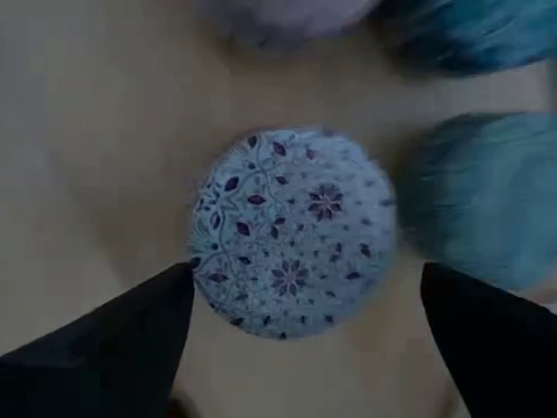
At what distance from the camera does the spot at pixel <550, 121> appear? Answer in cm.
Around 12.8 cm.
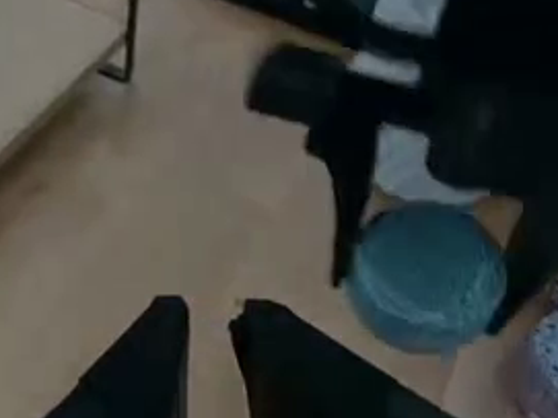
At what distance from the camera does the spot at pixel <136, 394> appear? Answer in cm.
Around 6.9 cm.
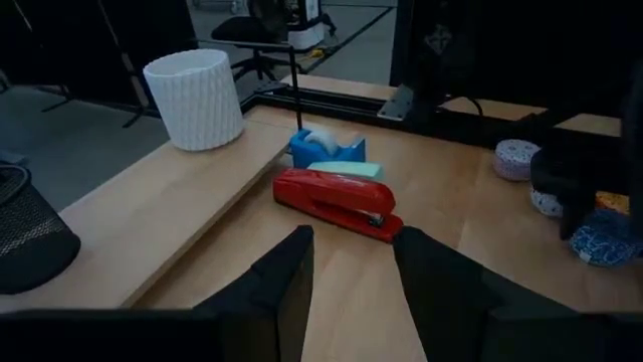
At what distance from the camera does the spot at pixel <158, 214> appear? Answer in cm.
Around 40.4 cm.
